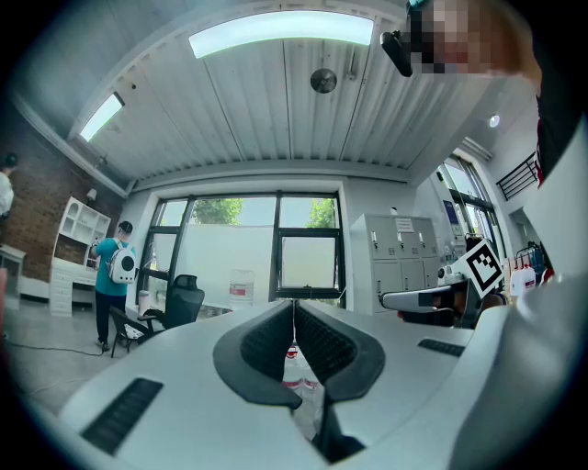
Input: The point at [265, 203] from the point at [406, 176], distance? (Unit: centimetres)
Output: 270.0 centimetres
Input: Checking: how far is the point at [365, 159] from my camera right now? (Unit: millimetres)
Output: 2064 millimetres
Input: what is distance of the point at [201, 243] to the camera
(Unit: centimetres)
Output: 222.0 centimetres
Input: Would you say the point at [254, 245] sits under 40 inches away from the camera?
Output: no
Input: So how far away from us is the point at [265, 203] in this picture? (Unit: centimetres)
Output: 244.8 centimetres
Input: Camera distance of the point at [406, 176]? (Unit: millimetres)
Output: 2069 millimetres
